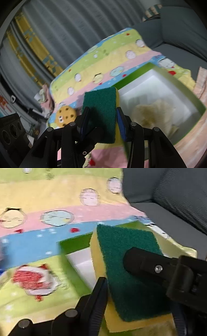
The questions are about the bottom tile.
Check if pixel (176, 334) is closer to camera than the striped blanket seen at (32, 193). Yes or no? yes
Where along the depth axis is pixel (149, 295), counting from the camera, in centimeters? 11.2 centimeters from the camera.
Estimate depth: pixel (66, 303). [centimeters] 27.9 centimeters or so.
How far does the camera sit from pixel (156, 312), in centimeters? 10.7 centimeters or so.
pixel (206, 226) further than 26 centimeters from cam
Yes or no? yes
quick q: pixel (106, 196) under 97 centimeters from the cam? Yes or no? yes
